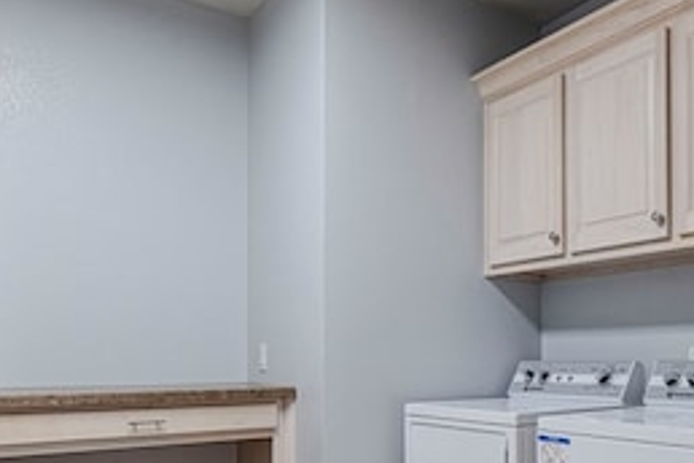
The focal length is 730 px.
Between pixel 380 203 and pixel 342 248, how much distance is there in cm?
23

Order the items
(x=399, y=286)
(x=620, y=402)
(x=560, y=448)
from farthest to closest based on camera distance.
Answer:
(x=399, y=286) > (x=620, y=402) > (x=560, y=448)

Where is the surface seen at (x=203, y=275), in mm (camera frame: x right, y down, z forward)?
(-554, 208, 3272)

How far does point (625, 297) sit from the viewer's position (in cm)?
260

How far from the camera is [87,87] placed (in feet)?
10.5

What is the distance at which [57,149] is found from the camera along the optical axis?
3.12 metres

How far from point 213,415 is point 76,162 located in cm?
113

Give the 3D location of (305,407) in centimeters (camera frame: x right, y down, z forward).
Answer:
(-13, 64, 266)

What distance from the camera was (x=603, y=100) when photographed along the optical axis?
2.40m

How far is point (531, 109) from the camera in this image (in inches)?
107

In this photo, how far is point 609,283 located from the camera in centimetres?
269

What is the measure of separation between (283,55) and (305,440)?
1.48 m

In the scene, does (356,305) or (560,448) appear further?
(356,305)

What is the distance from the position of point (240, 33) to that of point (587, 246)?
6.09 ft

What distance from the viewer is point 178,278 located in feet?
10.6

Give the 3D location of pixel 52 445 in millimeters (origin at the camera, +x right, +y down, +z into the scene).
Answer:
(-853, 664, 2403)

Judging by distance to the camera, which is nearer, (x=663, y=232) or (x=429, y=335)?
(x=663, y=232)

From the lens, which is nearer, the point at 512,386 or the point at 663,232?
the point at 663,232

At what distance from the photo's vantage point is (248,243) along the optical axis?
10.9 ft

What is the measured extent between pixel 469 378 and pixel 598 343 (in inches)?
21.0

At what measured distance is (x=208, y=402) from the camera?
2.61 metres

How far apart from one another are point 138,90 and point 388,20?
104 centimetres

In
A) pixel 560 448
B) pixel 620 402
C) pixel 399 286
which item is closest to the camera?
pixel 560 448
